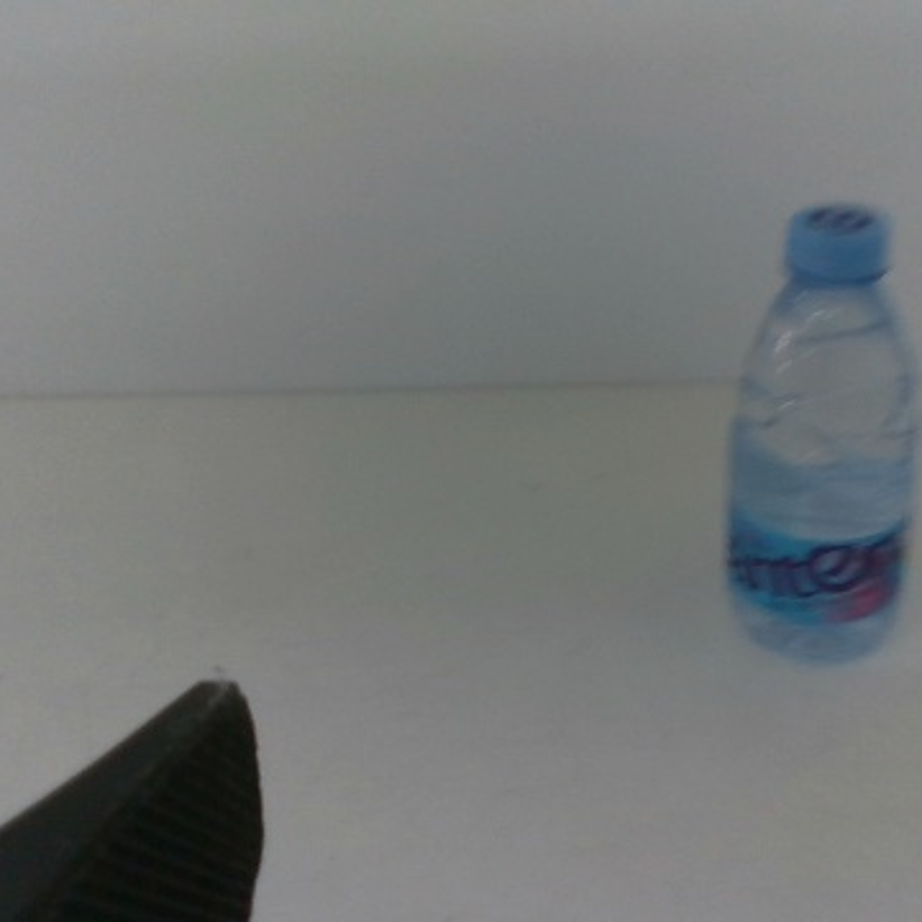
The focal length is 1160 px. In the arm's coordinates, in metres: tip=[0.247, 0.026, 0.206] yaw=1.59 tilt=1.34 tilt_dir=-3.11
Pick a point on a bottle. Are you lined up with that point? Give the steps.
Bottle: pixel (823, 431)
Spot straight below the gripper: below the picture
Gap right in the picture ~ 0.075 m
Gap up in the picture ~ 0.232 m
Picture right, in the arm's axes = (cos(yaw), sin(yaw)) = (cos(1.59), sin(1.59)) = (-0.019, 1.000)
Picture up, in the arm's axes = (-sin(yaw), cos(yaw)) = (-1.000, -0.019)
Move = gap right * picture right + gap up * picture up = 0.075 * (-0.019, 1.000) + 0.232 * (-1.000, -0.019) = (-0.233, 0.071) m
Goal = tip + move = (0.247, 0.026) + (-0.233, 0.071) = (0.014, 0.097) m
Distance to move = sqrt((-0.233)**2 + 0.071**2) = 0.244 m
Lined up (within 0.02 m)? 0.244 >= 0.02, so no
